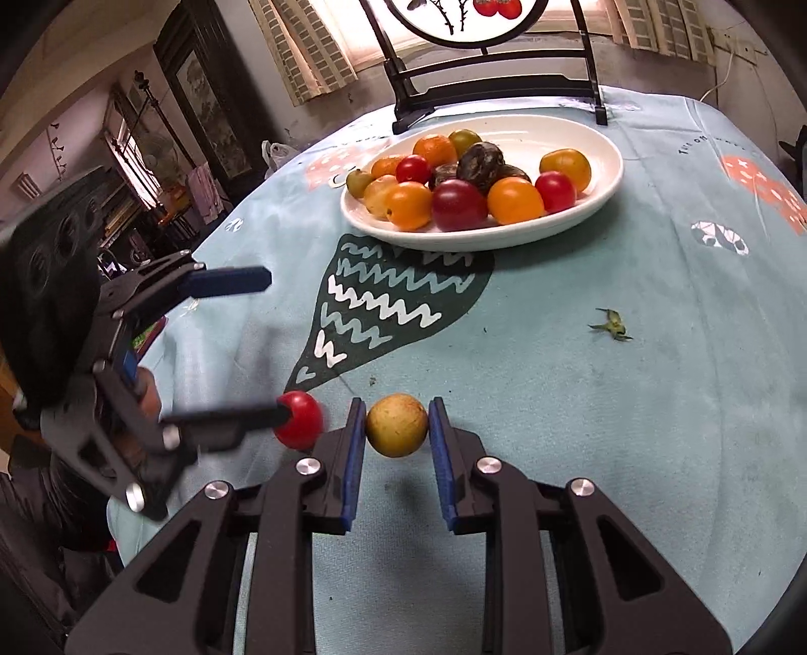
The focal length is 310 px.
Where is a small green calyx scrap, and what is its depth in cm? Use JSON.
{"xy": [612, 322], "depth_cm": 13.1}
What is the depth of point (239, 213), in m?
0.467
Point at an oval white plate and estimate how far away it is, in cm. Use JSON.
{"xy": [595, 201], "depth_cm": 14.7}
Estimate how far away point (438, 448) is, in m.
0.091
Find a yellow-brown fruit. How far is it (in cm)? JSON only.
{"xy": [396, 424], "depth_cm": 11.0}
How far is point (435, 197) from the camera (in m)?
0.194
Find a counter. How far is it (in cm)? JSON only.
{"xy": [630, 403], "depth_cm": 10.6}
